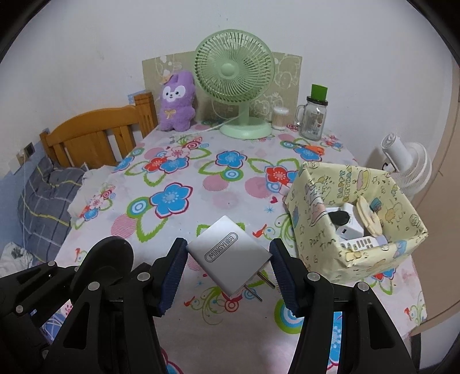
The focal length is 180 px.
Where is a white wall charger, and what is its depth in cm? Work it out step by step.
Pixel: (230, 255)
Edge pixels: (207, 274), (250, 236)
Size in the image = sqrt((250 - 207)^2 + (274 - 236)^2) = 57 px
Physical size: about 3.7 cm
Distance from the camera = focal length * physical size / size in the image = 180 * 3.7 / 57 = 11.7 cm
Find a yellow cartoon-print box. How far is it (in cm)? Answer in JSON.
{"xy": [316, 244], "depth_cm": 17.3}
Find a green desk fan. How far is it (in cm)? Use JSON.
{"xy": [234, 86], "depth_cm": 37.8}
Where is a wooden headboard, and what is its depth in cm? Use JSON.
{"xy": [98, 135], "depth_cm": 65.9}
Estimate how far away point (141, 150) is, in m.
0.48
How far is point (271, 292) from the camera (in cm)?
19.9
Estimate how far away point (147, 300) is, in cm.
6.2
